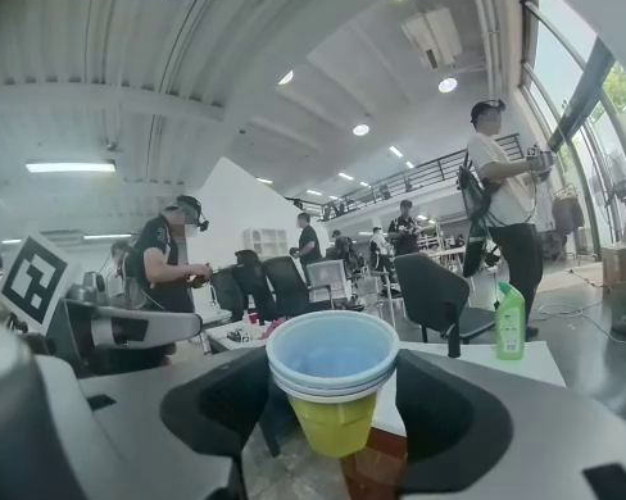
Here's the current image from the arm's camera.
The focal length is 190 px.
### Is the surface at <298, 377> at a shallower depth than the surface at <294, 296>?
Yes

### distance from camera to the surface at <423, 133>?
4.8 m

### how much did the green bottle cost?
can't tell from the photo

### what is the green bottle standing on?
the green bottle is standing on a white table.

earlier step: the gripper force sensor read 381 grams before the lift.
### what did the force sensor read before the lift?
it read 381 grams before the lift.

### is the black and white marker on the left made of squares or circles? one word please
squares

